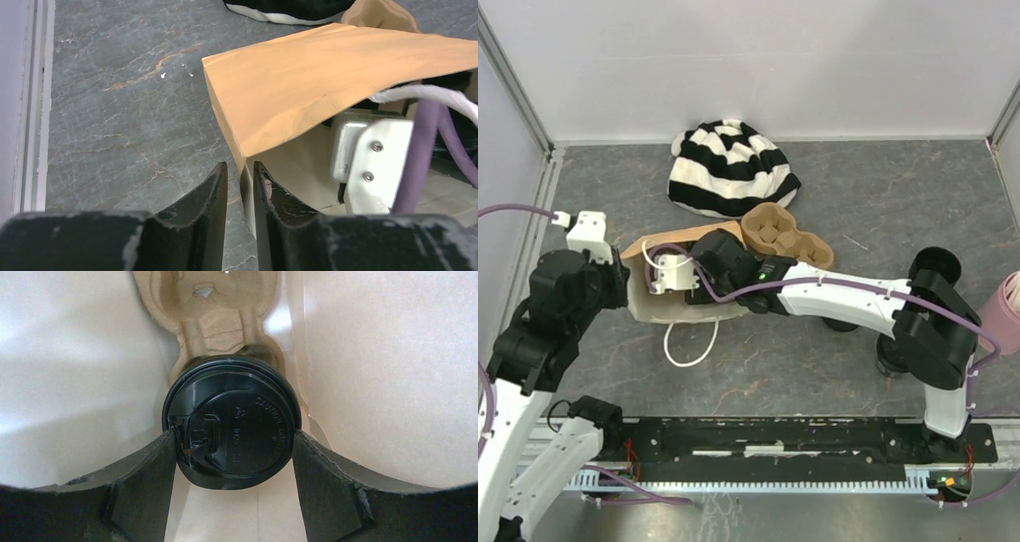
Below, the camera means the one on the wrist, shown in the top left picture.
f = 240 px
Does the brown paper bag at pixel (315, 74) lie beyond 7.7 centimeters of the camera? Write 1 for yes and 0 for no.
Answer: 1
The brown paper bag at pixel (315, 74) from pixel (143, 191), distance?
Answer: Somewhere around 31.4 centimeters.
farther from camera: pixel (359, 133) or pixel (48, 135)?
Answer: Pixel (48, 135) is deeper.
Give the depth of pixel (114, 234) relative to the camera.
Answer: 3.2 centimeters.
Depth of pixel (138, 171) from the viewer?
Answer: 37.3 centimeters from the camera.
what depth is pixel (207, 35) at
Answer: I'd say 43.4 centimeters.
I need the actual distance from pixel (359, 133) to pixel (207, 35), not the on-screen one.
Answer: Around 36.9 centimeters, point to point.
